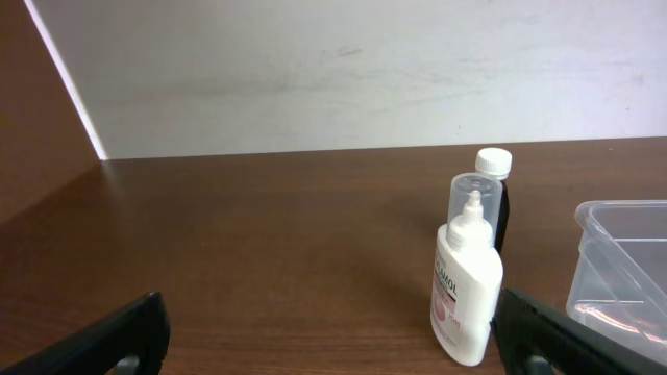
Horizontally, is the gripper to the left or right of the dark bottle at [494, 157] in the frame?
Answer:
left
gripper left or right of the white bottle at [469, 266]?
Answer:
left
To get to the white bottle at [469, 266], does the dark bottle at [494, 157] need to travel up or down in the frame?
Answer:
down
